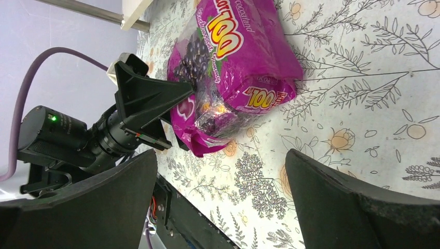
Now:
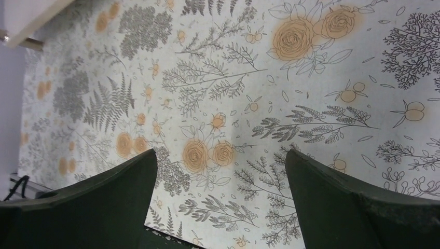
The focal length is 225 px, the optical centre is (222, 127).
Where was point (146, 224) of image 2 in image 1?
[225, 233]
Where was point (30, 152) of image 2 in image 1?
hidden
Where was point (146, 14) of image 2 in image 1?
out of view
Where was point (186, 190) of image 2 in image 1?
[280, 217]
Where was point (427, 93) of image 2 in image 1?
out of view
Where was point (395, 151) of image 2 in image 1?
out of view
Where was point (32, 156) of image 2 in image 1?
hidden
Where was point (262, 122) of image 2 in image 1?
[430, 162]
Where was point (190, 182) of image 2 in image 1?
[286, 209]
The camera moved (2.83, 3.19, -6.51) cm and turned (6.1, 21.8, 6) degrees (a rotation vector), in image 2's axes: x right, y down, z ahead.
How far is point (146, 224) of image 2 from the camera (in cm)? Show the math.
Same point in image 1: (225, 233)
Lens distortion: small
Corrected for the turn = (225, 233) rotated by (-6.1, -21.8, -6) degrees = (147, 276)
Parallax in y = 276 - 224 = 52 px
Pixels from centre = 276 - 127 = 149 px
Depth = (focal length * move down - pixels from centre * move ahead) / parallax = (225 * 3.19 - 149 * (-6.51)) / 52 = (717.75 - (-969.99)) / 52 = 1687.74 / 52 = 32.5 cm
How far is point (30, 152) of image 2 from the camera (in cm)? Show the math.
Same point in image 1: hidden, so can't triangulate
Depth ≈ 56.0 cm
